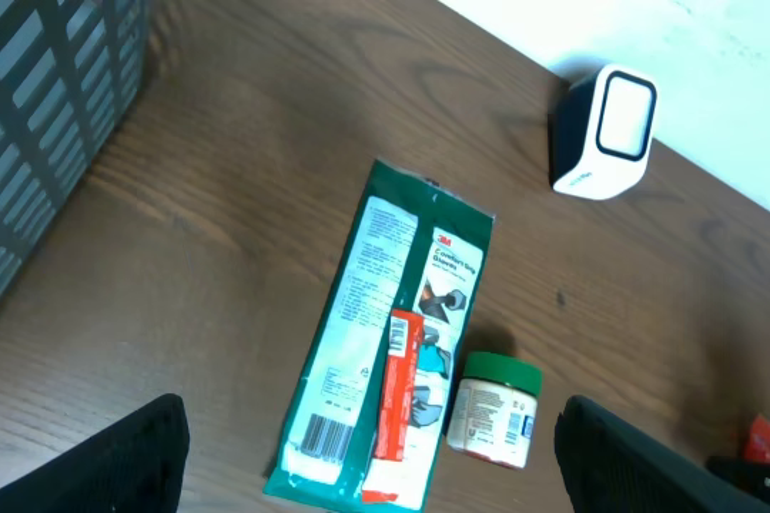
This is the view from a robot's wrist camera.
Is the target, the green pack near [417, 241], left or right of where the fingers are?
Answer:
right
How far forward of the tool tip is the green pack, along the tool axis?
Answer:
12.8 in
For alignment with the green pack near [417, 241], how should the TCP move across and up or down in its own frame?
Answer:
right 1.8 in and down 4.2 in
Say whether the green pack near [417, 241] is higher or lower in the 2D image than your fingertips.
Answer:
higher
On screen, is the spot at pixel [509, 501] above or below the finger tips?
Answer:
below
